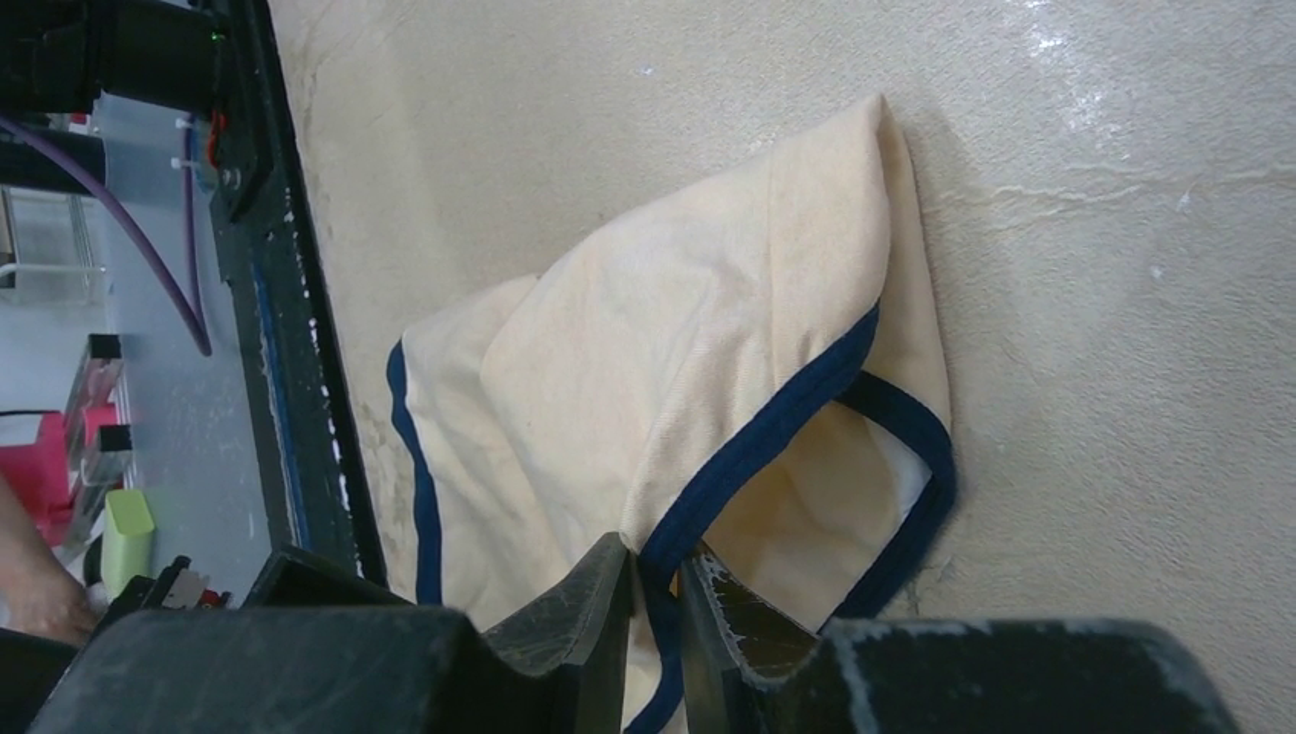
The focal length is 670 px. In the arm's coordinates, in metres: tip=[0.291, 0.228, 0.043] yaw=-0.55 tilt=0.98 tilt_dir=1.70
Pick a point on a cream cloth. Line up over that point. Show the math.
Cream cloth: pixel (641, 398)
Spot straight below the gripper: (720, 517)
Gap right in the picture ≈ -0.006 m
Gap up in the picture ≈ 0.031 m
Picture right, in the arm's axes = (cos(yaw), sin(yaw)) = (cos(-0.55), sin(-0.55)) = (0.853, -0.523)
Picture up, in the arm's axes = (-sin(yaw), cos(yaw)) = (0.523, 0.853)
Move = gap right × picture right + gap up × picture up = -0.006 × (0.853, -0.523) + 0.031 × (0.523, 0.853) = (0.011, 0.030) m
New position = tip + move = (0.291, 0.228) + (0.011, 0.030) = (0.302, 0.258) m
Length of the move = √(0.011² + 0.030²) = 0.032 m
Lined up to begin with (within 0.02 m)? 0.032 ≥ 0.02, so no
